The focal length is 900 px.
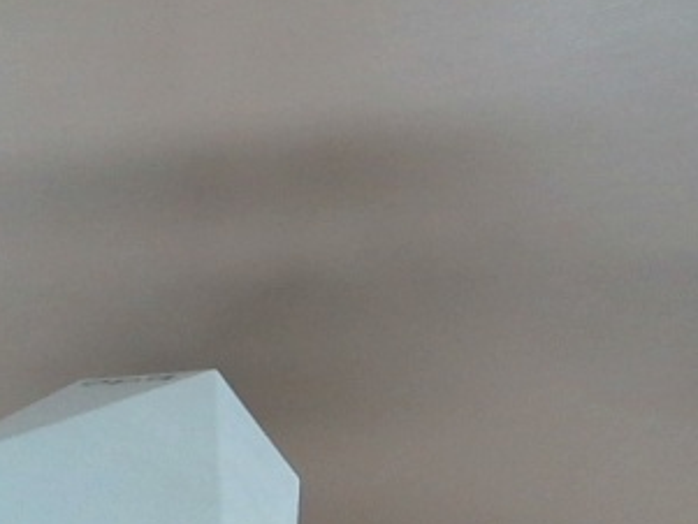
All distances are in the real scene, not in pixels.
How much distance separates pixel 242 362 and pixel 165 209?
0.245 feet

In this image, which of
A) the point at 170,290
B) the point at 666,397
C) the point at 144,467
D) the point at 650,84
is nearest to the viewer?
the point at 144,467

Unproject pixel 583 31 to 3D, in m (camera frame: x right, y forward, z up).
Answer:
(0.089, 0.345, 0.087)

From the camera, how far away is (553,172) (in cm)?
35.7

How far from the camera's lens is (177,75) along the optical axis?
374 millimetres

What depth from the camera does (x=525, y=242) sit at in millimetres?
365

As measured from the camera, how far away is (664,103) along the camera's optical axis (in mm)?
345

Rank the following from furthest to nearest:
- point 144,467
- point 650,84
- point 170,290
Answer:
point 170,290 > point 650,84 > point 144,467

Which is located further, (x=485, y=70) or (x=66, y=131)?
(x=66, y=131)

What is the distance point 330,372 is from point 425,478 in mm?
63

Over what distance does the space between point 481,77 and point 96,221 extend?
17.5 cm

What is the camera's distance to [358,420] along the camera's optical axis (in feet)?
1.283

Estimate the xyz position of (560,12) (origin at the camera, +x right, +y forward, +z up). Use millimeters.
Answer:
(80, 345, 94)

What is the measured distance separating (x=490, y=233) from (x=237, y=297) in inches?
4.39

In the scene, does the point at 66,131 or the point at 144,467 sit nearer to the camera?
the point at 144,467

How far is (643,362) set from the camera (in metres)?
0.366

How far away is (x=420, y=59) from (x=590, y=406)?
0.158 m

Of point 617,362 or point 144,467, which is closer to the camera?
point 144,467

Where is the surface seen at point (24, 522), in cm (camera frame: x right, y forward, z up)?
(-4.8, 13.0, -3.8)

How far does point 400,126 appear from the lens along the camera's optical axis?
1.193 ft

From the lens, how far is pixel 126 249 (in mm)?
393

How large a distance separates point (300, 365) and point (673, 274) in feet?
0.520

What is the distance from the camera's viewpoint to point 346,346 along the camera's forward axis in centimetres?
38.6
